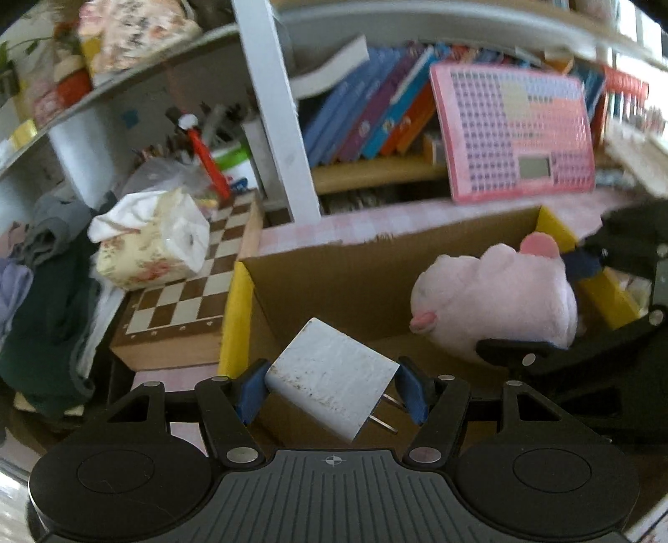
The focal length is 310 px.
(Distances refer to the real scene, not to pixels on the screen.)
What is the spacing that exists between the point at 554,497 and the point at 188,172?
19.78 inches

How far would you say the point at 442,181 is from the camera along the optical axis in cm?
45.1

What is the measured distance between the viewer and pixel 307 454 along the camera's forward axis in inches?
2.39

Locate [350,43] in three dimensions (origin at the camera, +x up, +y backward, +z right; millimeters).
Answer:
(326, -323, 20)

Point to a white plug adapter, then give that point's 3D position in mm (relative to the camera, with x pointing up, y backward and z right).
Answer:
[332,378], at (-38, -131, -1)

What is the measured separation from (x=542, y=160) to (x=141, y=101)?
2.647ft

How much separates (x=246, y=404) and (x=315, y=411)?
1.32 inches

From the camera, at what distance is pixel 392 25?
446 millimetres

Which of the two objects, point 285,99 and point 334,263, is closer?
point 334,263

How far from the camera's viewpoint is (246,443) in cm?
6.4

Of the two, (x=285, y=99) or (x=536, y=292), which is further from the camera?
(x=285, y=99)

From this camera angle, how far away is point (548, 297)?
0.426 ft

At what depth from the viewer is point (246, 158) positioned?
45.2 centimetres

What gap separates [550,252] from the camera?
13.3 cm

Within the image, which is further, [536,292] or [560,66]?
[560,66]

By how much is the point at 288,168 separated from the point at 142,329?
26.9 centimetres

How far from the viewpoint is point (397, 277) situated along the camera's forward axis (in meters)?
0.229

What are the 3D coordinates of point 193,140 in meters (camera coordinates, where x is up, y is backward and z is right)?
(0.206, -0.370, -0.198)

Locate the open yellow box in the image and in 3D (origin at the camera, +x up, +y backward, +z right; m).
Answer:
(236, 308), at (-0.012, -0.180, -0.059)
